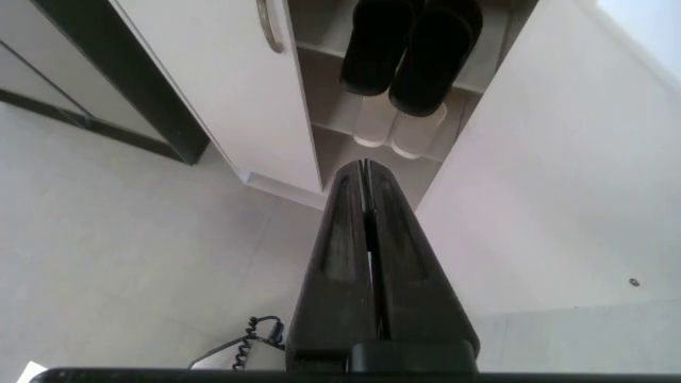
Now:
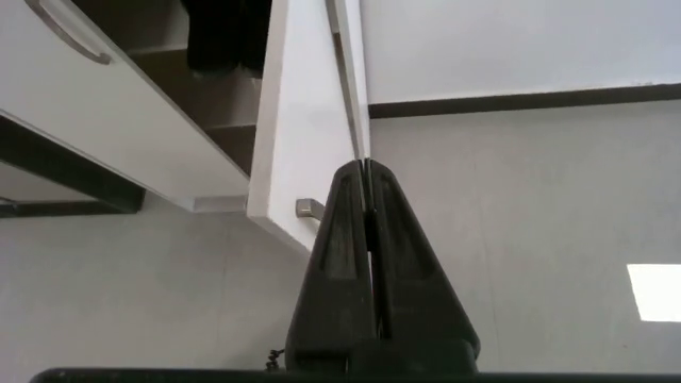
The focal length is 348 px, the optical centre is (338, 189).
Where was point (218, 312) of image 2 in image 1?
[237, 285]
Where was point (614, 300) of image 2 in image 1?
out of view
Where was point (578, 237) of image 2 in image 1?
[600, 346]
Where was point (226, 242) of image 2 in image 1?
[266, 223]
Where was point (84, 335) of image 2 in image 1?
[107, 259]
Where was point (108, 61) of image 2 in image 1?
[281, 50]
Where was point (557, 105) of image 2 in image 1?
hidden
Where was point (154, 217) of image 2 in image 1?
[206, 175]
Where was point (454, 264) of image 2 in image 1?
[474, 326]
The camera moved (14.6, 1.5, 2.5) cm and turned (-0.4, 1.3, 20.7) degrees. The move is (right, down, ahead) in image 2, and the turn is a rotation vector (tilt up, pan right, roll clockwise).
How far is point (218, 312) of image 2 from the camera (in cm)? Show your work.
In image 1: (237, 285)
Lens distortion: small
Corrected for the turn = (237, 285) rotated by (0.4, -1.3, -20.7) degrees = (269, 314)
Disparity in x = 269 - 218 = 51 px
Pixels from centre = 269 - 338 = -69 px
Depth = (focal length · move right - pixels from centre · move ahead) / disparity = (348 · 14.6 - (-69) · 2.5) / 51 = (5080.8 - (-172.5)) / 51 = 5253.3 / 51 = 103.0 cm
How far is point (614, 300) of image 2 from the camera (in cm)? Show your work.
In image 1: out of view, so can't triangulate
Estimated depth ≈ 84.0 cm
